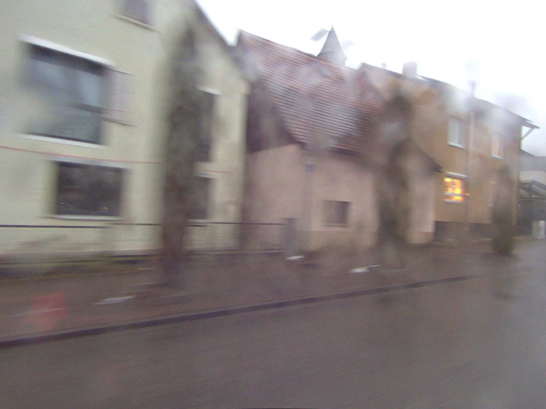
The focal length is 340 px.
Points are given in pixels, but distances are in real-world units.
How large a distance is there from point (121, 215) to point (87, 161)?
5.33 ft

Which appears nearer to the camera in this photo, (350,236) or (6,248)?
(6,248)

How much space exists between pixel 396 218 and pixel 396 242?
0.51 meters

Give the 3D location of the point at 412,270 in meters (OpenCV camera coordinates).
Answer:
(3.33, 1.51, 7.94)

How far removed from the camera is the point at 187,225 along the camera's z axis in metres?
5.39

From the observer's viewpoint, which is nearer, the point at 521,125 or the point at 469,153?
the point at 469,153

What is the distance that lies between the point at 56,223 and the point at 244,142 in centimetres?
728

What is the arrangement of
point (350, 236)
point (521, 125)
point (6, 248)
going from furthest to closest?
1. point (521, 125)
2. point (350, 236)
3. point (6, 248)

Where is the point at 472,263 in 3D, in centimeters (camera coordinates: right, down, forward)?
(554, 157, 917)

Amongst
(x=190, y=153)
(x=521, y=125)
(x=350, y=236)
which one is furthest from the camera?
(x=521, y=125)

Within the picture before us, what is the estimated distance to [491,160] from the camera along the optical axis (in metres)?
17.2

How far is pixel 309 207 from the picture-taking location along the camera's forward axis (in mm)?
10960

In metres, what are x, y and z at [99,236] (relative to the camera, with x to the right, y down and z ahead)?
(-4.68, 0.83, 9.16)

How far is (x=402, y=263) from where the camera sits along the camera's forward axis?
7.73 m

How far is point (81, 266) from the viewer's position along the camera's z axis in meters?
7.24

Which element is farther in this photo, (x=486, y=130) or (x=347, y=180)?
(x=486, y=130)

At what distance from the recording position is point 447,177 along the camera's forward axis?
1523cm

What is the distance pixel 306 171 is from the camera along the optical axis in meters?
10.0

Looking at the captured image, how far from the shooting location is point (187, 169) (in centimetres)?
529

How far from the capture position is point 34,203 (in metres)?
8.35

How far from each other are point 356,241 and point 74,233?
870 cm

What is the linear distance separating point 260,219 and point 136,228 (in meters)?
4.15

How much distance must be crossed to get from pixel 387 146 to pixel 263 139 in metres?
5.97
